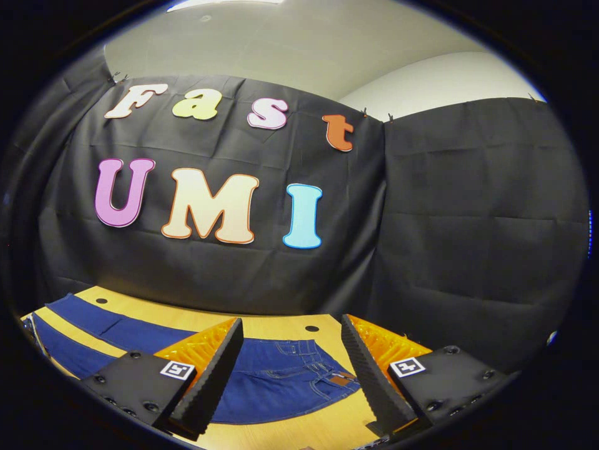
| point-to-point distance the surface at (405, 226)–the waist at (292, 369) | 79.4 centimeters |
| the surface at (405, 226) depth from viewpoint | 83.6 centimeters |
| the waist at (292, 369) or the surface at (272, 94) farther away | the surface at (272, 94) |
| the surface at (203, 267) camera depth | 61.5 centimeters |
| distance from the surface at (203, 267) to the surface at (258, 210) | 29.9 centimeters |
| the surface at (335, 250) distance from lens | 81.0 centimeters |
| the surface at (239, 190) → the surface at (335, 250) length | 46.4 centimeters |
